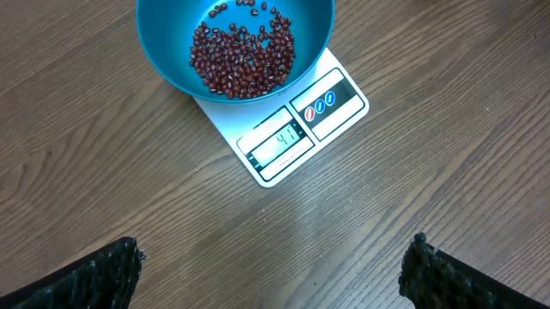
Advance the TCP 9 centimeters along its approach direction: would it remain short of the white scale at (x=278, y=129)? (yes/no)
yes
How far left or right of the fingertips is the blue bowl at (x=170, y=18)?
103 millimeters left to line up with the blue bowl at (x=170, y=18).
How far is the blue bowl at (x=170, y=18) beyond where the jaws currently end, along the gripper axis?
232 millimeters.
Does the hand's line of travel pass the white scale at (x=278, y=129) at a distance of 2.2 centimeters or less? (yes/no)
no
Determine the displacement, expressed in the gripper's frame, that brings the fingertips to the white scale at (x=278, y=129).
The fingertips will meet the white scale at (x=278, y=129) after a gripper-frame move of 2 millimeters right, 36 millimeters down and 214 millimeters forward.
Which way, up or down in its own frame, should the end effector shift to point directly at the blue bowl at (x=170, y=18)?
In gripper coordinates, pointing straight at the blue bowl at (x=170, y=18) requires the gripper to move up.
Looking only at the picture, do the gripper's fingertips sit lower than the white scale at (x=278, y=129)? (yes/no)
Yes.
